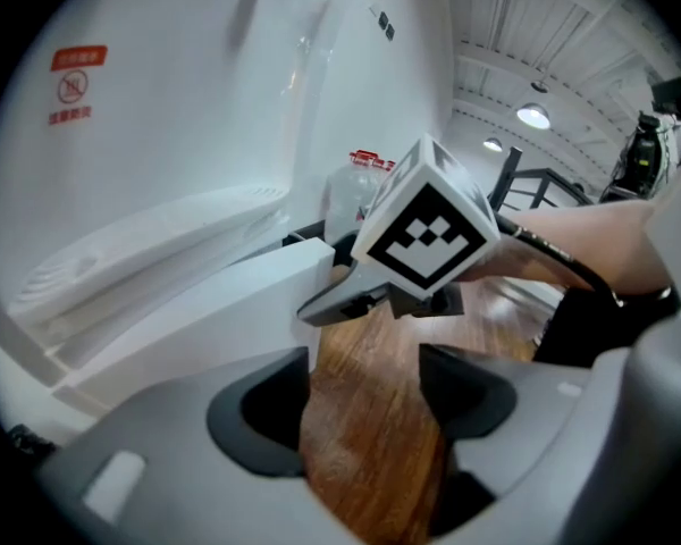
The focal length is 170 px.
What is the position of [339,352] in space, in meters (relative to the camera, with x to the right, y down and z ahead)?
(-0.003, 0.234, 0.475)

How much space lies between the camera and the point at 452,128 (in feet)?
9.302

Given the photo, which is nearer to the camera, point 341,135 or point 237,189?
point 237,189

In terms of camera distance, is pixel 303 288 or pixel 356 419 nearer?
pixel 303 288

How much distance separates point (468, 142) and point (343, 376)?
5.222m

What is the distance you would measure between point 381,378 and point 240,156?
21.22 inches

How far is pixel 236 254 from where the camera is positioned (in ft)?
0.448

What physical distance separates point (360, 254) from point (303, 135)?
14.5 centimetres

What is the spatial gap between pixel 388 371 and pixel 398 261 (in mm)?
467

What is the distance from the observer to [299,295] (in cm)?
17.0

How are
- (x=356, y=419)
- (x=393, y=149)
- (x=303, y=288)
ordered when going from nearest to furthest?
(x=303, y=288) < (x=356, y=419) < (x=393, y=149)

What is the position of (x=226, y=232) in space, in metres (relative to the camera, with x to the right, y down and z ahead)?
(-0.080, -0.027, 0.106)

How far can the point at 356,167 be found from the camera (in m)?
0.725

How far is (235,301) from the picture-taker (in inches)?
4.43

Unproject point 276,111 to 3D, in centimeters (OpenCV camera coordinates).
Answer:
(-6.2, -14.6, 11.5)

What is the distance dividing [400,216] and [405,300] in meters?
0.069

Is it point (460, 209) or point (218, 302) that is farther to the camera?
point (218, 302)

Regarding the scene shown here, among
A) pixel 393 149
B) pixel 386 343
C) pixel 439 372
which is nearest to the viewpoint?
pixel 439 372

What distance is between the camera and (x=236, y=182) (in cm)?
13.3

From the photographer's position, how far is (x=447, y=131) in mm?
2903

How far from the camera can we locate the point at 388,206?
72mm

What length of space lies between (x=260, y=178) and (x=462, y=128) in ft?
17.150

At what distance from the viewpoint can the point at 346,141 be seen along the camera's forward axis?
0.772 meters
